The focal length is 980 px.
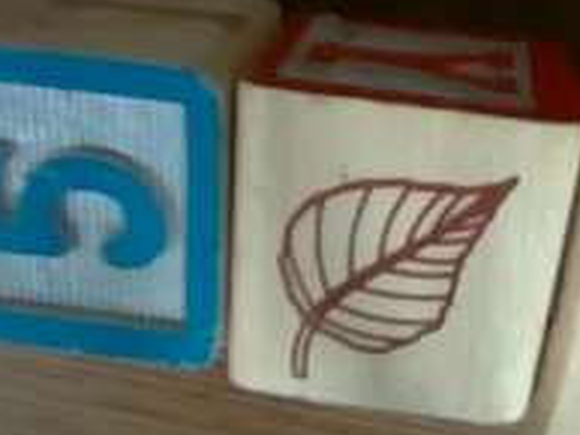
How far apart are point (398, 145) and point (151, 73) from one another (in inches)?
0.86

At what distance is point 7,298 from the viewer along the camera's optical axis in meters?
0.10

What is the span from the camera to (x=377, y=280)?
9.0 cm

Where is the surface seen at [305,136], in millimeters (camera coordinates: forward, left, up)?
(87, -2, 7)

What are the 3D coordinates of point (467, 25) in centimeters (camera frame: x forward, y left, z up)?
(11.0, -2.0, 2.1)

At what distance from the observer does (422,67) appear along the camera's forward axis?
0.09 meters

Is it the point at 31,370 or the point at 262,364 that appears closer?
the point at 262,364

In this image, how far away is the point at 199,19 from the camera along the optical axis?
0.325ft

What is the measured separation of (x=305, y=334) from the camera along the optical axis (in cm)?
9.3

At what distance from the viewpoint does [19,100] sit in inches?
3.51

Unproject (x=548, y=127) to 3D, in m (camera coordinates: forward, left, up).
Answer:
(0.082, -0.022, 0.008)

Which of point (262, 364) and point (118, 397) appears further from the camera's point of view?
point (118, 397)

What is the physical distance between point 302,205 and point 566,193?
0.02 m

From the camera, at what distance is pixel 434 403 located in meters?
0.09

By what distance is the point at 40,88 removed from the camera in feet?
0.29

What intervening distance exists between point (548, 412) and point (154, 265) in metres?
0.04

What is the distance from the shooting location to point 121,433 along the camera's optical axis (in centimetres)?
14.0

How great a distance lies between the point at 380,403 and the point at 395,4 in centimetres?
4.5
